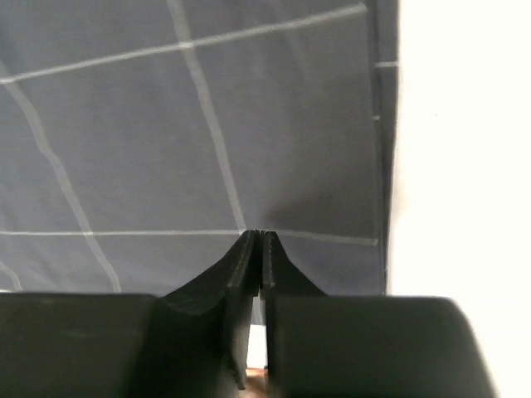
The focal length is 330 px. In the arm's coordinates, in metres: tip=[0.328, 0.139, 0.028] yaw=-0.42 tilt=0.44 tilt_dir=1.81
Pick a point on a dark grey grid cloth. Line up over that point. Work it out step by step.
Dark grey grid cloth: at (170, 126)
Spot straight below the gripper: (262, 233)
Gap right in the image ≈ -0.042 m
Gap up in the image ≈ 0.047 m
Image right, in the arm's axes = (cos(yaw), sin(yaw)) = (cos(-0.42), sin(-0.42)) = (0.913, -0.408)
Image up, in the arm's axes = (-sin(yaw), cos(yaw)) = (0.408, 0.913)
Move = gap right × image right + gap up × image up = -0.042 × (0.913, -0.408) + 0.047 × (0.408, 0.913) = (-0.019, 0.060) m
Target = tip + move = (0.328, 0.139) + (-0.019, 0.060) = (0.309, 0.199) m
Distance to move = √((-0.019)² + 0.060²) = 0.063 m
Lined up already (within 0.02 m)? 0.063 ≥ 0.02, so no
